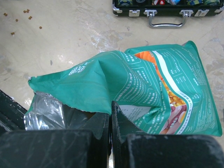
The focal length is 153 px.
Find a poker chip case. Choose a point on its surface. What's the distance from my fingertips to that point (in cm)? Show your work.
Where the fingertips would meet: at (109, 113), depth: about 14.8 cm
Poker chip case: at (171, 7), depth: about 40.5 cm
Forward = object depth - fingertip depth = 40.5 - 14.8 = 25.7 cm
Right of the fingertips: about 16.0 cm
Down from the fingertips: about -23.6 cm
Straight-line distance = sqrt(forward^2 + right^2 + down^2) = sqrt(25.7^2 + 16.0^2 + (-23.6)^2) = 38.4 cm
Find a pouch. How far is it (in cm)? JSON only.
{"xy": [118, 80], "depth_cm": 15.6}
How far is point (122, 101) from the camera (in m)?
0.17
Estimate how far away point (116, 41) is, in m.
0.43
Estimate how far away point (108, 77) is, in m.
0.15
